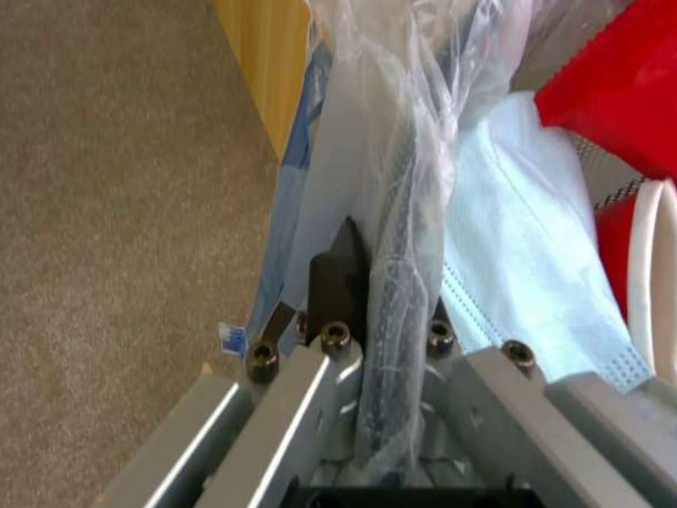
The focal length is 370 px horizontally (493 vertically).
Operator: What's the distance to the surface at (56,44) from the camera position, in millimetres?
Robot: ~504 mm
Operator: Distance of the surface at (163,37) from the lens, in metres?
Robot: ~0.554 m
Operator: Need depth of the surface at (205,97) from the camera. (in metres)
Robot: ~0.534 m
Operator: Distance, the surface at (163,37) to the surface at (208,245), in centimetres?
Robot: ~28.2 cm
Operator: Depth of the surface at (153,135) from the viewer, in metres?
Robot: ~0.492 m
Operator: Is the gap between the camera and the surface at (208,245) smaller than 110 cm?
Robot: yes
